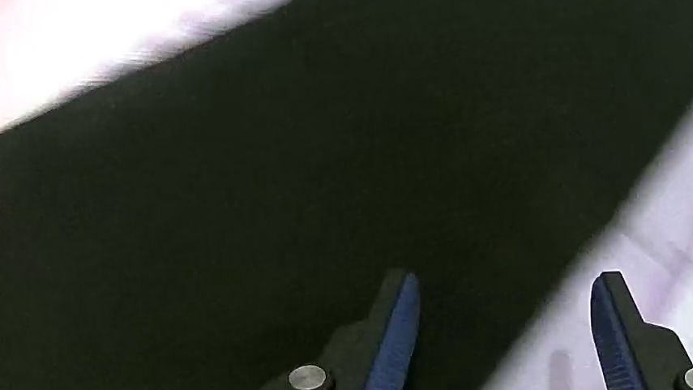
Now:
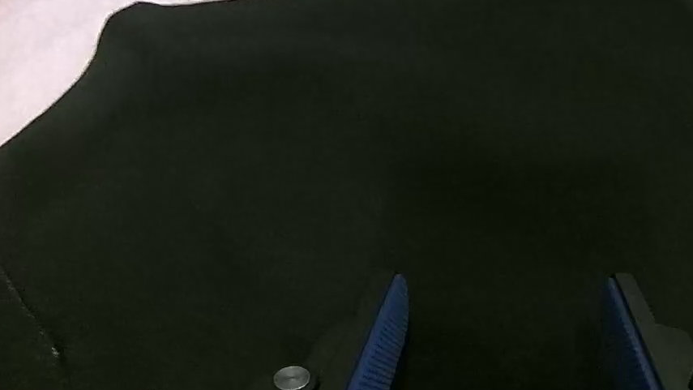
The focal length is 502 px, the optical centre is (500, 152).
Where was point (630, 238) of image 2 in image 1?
[266, 354]
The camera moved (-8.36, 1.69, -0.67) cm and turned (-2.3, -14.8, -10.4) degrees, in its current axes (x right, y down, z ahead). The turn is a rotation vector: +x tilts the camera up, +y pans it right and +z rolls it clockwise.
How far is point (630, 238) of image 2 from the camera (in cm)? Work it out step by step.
Match in image 1: (266, 354)
Lens distortion: too large to triangulate
Estimated depth ≈ 15.1 cm
